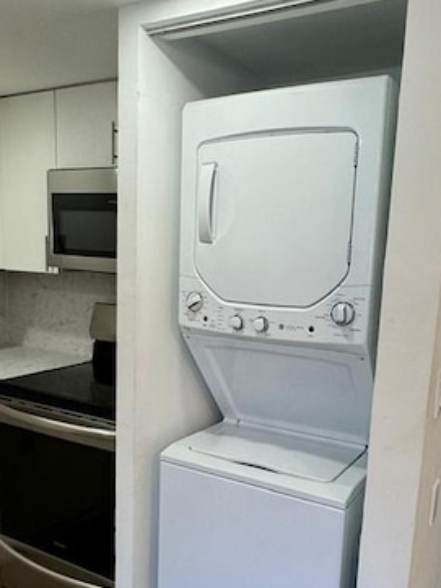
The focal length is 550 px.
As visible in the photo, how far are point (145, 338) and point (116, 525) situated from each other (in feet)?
2.26

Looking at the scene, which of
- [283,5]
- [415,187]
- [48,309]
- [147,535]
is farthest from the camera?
[48,309]

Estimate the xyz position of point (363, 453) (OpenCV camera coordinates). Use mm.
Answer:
(451, 517, 1711)

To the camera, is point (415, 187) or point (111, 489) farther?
point (111, 489)

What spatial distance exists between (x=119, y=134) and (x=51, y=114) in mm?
1063

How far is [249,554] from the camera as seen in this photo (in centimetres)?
157

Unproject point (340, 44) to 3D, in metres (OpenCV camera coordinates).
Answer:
(0.39, -0.80, 1.92)

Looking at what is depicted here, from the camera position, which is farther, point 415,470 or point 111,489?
point 111,489

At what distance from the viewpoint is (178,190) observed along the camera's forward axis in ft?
6.23

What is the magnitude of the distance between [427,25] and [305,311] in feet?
2.34

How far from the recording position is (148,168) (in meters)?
1.77

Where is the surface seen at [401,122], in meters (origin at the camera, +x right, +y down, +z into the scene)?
(0.41, -0.38, 1.32)

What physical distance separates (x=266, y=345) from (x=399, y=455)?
0.51m

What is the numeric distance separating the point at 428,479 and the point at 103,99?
1.98 m

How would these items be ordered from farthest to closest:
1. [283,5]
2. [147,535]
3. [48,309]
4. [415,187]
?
[48,309]
[147,535]
[283,5]
[415,187]

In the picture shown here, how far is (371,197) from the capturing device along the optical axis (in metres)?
1.42

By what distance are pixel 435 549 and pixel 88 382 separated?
1475mm

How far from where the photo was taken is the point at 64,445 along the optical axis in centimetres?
208

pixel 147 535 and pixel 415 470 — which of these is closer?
pixel 415 470

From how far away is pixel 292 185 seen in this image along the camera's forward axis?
5.07ft

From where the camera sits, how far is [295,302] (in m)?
1.54

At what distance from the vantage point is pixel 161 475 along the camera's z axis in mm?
1733

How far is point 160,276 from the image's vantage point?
6.02ft
